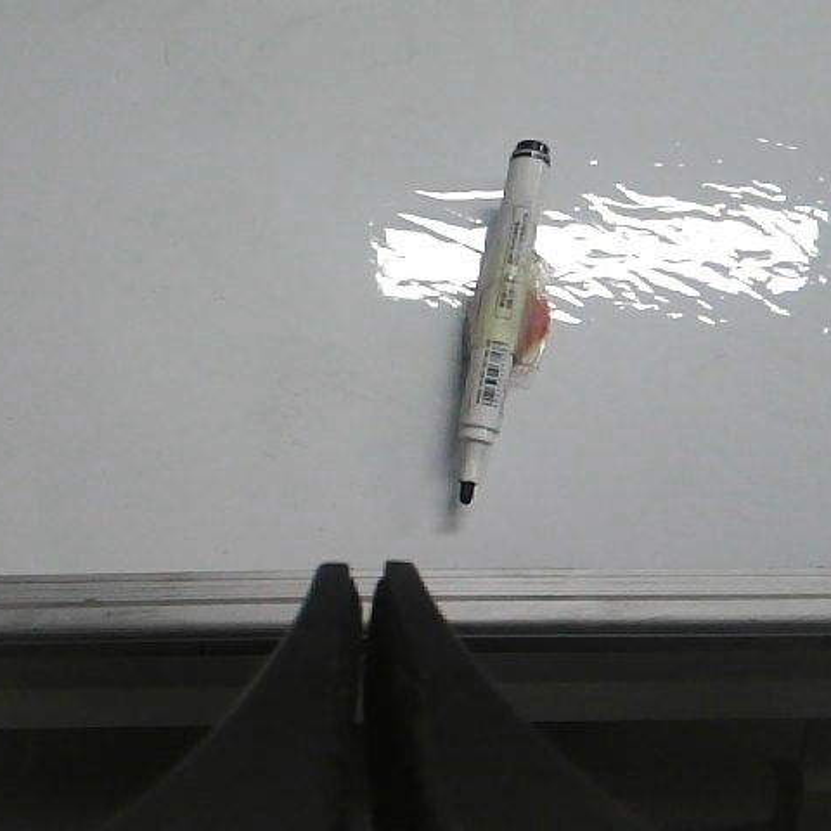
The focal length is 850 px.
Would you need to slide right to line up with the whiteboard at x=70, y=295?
No
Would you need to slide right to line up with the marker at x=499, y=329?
Yes
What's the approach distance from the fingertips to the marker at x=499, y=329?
Roughly 18.8 cm
